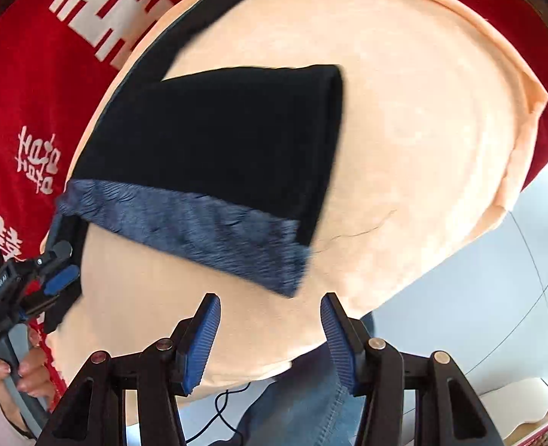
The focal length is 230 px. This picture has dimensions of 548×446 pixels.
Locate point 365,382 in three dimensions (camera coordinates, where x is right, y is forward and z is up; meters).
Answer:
(0.030, 0.058, -0.050)

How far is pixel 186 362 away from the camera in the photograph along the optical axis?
0.213 feet

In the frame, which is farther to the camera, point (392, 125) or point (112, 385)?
point (392, 125)

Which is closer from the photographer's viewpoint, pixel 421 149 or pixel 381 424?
pixel 381 424

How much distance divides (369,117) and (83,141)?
440 mm

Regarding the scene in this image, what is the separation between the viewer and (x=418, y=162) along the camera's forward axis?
13.3cm

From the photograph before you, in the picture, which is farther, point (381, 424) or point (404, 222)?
point (404, 222)

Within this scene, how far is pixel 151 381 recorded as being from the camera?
0.052 m

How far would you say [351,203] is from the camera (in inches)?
5.75

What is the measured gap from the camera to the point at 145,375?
2.13 inches

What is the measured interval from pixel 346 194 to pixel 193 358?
12.8 centimetres

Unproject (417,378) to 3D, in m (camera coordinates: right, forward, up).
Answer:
(0.052, 0.058, -0.054)

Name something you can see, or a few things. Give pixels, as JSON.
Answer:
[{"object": "waistband", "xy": [184, 230]}, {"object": "pants", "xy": [218, 140]}, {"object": "black cable", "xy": [219, 414]}]

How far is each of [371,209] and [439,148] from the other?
0.071 m

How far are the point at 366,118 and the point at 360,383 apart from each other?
0.523ft

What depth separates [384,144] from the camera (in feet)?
0.466

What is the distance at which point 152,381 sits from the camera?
5.2 cm

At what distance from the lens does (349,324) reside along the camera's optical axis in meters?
0.083
